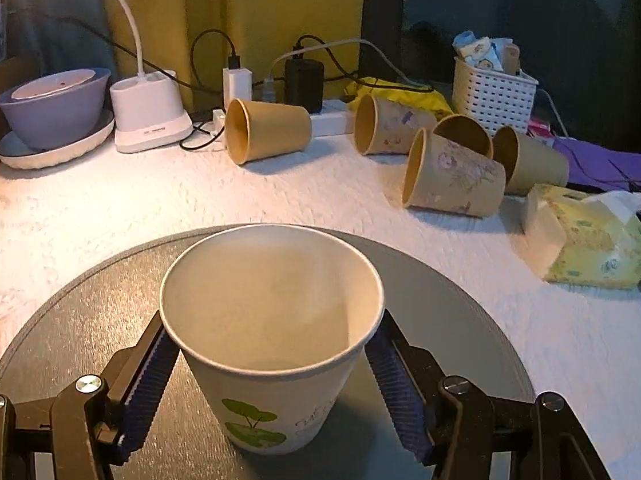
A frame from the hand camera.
Operator: Quick check: is the cup less than 1 inch wide?
Robot: no
Operator: In the photo, does the cup lie right or left of the desk lamp?
Robot: right
Operator: Where the cup at x=258, y=130 currently is, that's where the white basket at x=497, y=99 should go; what's the move in the camera's left/right, up/down and forward/back directions? Answer in inches. Positive means right and up and forward.
Robot: (-11.3, -2.3, -0.3)
